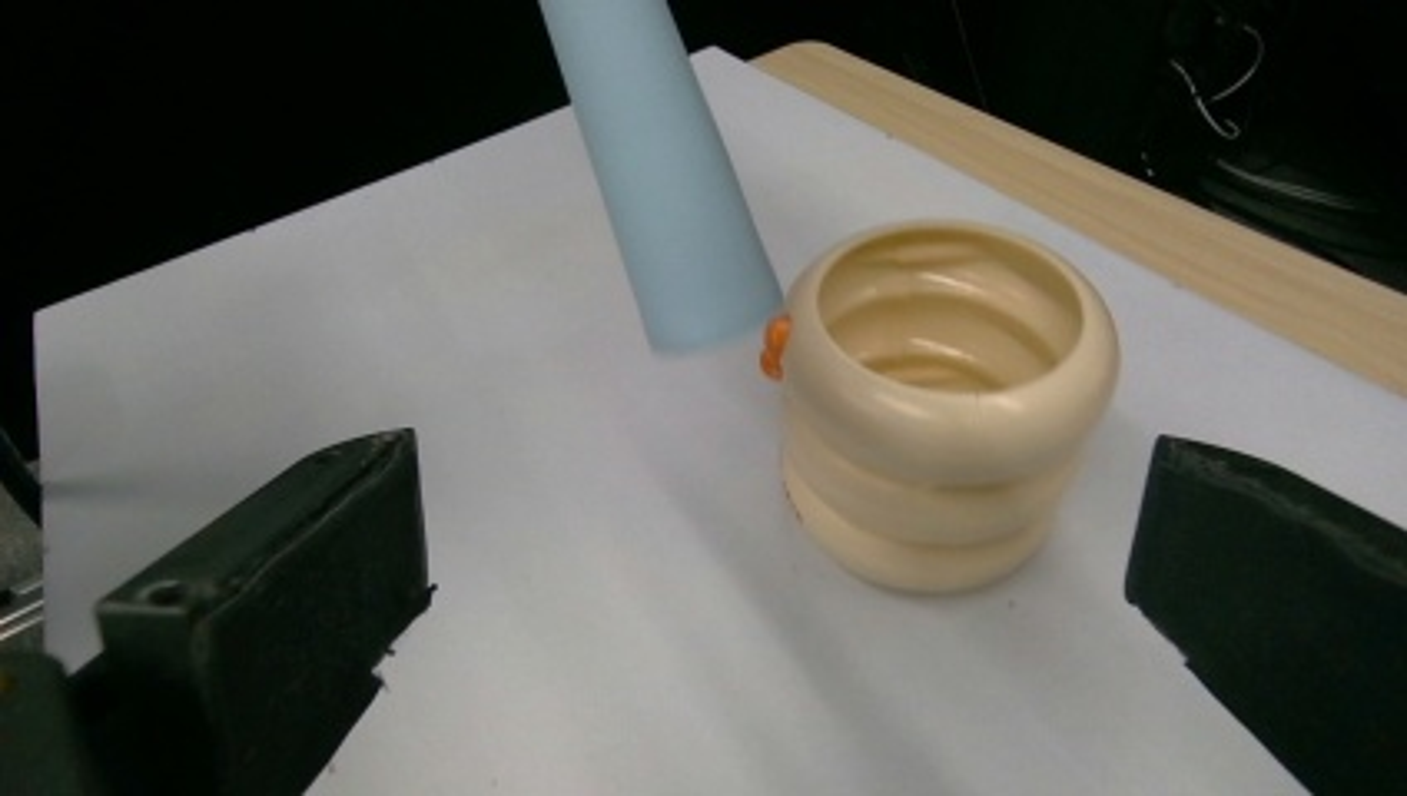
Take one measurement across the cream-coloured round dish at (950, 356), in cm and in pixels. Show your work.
Actual size ≈ 12.5 cm
Edge pixels: (949, 223), (949, 588)
Size in the image = 588 − 223 = 365 px
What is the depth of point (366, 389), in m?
0.363
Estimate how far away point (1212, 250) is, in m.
0.391
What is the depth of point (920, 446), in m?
0.199
